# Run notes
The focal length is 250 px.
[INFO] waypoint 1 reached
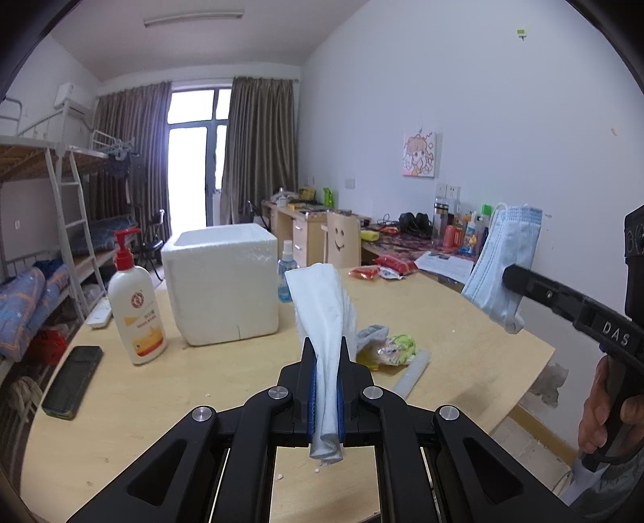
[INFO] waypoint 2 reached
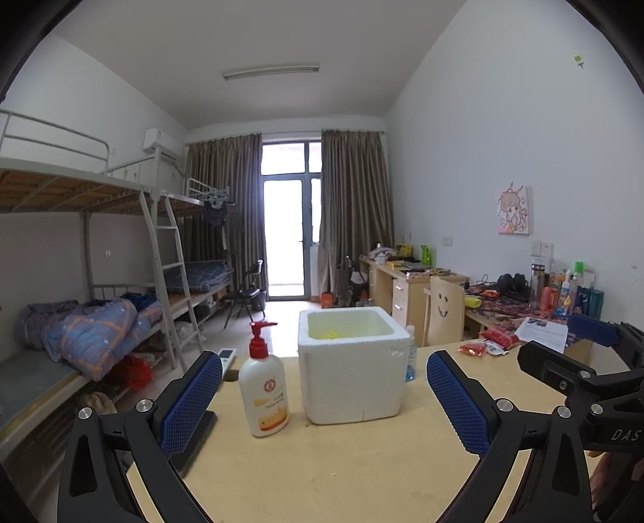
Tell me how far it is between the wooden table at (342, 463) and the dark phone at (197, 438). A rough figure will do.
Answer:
Approximately 229 millimeters.
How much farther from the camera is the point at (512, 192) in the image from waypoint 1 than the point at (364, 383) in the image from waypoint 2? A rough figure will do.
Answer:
508 millimeters.
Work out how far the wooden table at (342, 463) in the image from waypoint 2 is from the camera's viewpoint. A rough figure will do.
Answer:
Approximately 289 millimeters.
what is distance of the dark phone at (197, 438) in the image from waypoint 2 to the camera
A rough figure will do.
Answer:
Approximately 298 millimeters.
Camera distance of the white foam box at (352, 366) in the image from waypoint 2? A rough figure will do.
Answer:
Approximately 358 millimeters.
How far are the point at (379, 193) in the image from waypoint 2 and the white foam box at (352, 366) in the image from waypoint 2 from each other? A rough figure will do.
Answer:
Approximately 3674 millimeters.
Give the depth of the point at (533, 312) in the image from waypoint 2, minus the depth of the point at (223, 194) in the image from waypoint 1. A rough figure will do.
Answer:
-2474 millimeters.
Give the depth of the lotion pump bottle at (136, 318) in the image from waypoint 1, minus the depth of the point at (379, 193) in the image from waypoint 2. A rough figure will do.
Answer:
-3349 millimeters.
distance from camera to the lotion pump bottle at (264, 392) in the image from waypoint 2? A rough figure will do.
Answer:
Approximately 330 millimeters.
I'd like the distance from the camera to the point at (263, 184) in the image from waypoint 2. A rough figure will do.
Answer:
Approximately 3632 millimeters.
